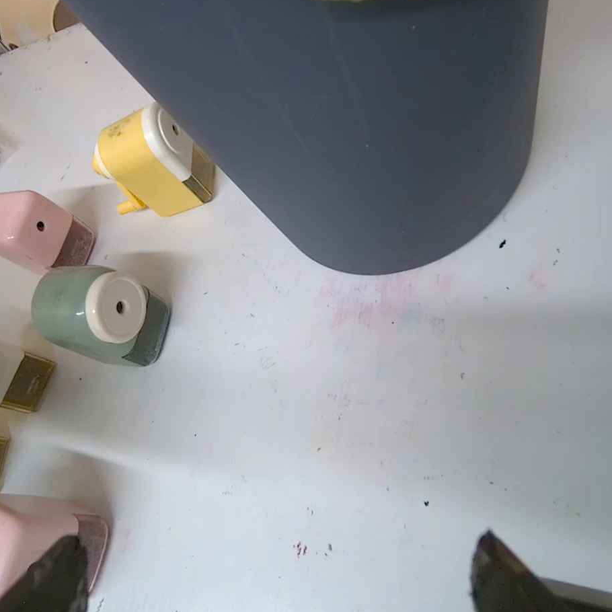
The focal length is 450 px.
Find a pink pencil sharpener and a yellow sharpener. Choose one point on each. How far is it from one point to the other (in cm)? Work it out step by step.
Pink pencil sharpener: at (27, 230), depth ≈ 40.8 cm
Yellow sharpener: at (148, 155), depth ≈ 35.8 cm
Gap in the image plane ≈ 13.3 cm
Depth gap = 40.8 - 35.8 = 5.0 cm
Distance = √(gap in the image plane² + depth gap²) = √(13.3² + 5.0²) = 14.2 cm
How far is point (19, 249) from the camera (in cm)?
40.8
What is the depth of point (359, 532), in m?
0.26
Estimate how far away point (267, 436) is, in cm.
30.7
